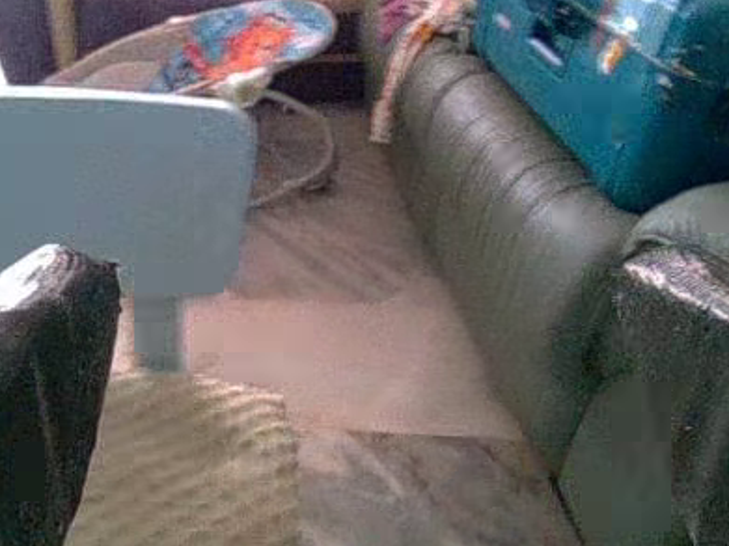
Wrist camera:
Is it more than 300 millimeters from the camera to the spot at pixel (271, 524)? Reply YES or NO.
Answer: YES
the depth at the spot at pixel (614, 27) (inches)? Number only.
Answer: 35.7
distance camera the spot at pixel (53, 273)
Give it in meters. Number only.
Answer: 0.085
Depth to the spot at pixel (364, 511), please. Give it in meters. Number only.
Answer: 1.092
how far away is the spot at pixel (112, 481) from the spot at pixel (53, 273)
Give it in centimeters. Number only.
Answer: 56.0
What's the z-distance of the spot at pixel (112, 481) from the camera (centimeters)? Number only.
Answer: 59.6
